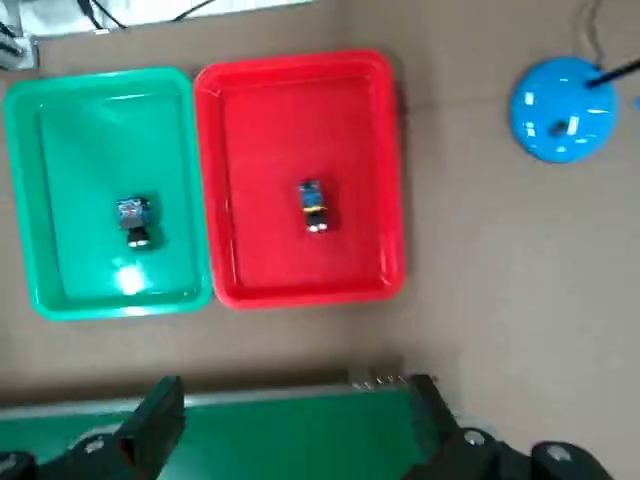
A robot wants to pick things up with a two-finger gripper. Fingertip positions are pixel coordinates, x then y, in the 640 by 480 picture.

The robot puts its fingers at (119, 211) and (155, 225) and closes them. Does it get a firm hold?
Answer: Yes

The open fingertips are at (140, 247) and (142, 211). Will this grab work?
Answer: No

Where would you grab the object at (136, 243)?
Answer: [[119, 234], [164, 221]]

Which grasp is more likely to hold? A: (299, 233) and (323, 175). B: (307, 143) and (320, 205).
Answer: A

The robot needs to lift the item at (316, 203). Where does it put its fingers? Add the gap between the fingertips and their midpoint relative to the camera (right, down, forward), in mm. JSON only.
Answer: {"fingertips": [[297, 210], [331, 204]], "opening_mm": 48, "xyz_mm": [-10, -48, 538]}

